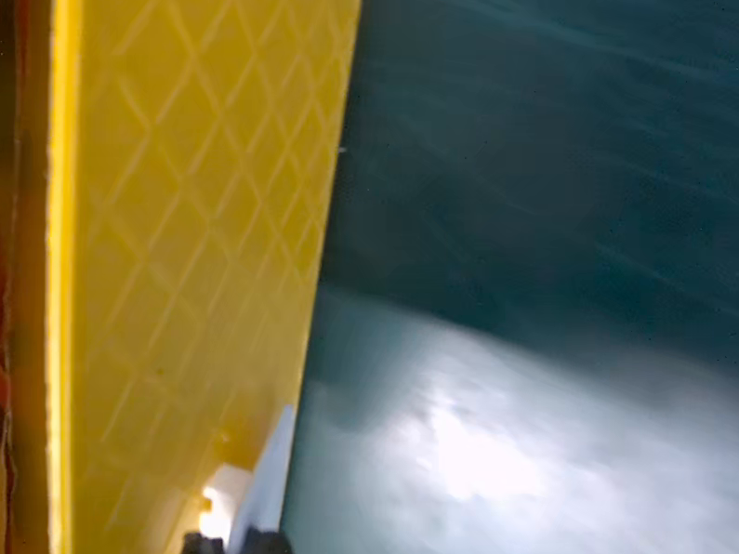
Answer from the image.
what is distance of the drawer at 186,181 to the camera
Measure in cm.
7.7

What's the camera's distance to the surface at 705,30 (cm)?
10.3

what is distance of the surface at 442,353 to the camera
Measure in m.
0.130

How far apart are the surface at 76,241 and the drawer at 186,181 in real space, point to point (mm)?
19

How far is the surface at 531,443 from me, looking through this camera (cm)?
12.8

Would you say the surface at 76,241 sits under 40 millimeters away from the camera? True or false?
False.

